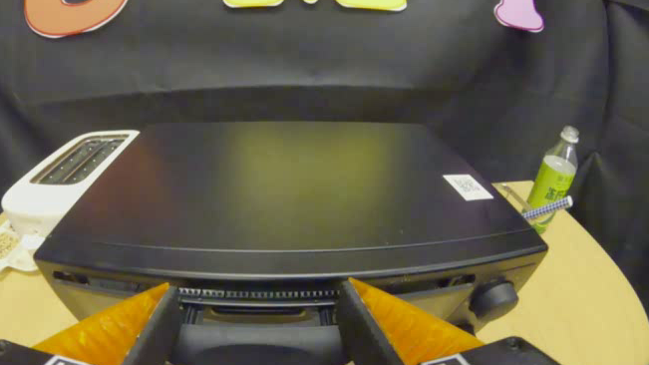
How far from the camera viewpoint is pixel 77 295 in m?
0.14

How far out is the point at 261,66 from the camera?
0.54 m

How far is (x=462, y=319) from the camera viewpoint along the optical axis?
0.667 ft

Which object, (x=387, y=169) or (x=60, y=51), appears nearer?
(x=387, y=169)

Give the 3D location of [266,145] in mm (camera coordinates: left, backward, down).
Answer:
(51, -280, -38)

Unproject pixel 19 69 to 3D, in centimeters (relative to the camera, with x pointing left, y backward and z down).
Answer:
(63.5, -40.3, -27.8)

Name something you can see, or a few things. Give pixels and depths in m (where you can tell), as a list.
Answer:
- toaster oven (291,187): 0.218 m
- worktop (570,312)

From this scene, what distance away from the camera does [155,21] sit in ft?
1.51

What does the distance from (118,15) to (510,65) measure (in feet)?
2.76

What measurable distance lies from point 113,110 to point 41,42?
262 millimetres

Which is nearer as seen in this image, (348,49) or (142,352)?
(142,352)

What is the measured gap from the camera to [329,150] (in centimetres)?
27.9

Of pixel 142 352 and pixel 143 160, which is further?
pixel 143 160

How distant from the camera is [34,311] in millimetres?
236

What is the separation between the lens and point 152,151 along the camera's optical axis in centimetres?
25.2

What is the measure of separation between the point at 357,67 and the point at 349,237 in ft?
1.60

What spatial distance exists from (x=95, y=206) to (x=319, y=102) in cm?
47.8

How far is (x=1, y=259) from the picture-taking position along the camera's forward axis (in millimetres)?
270
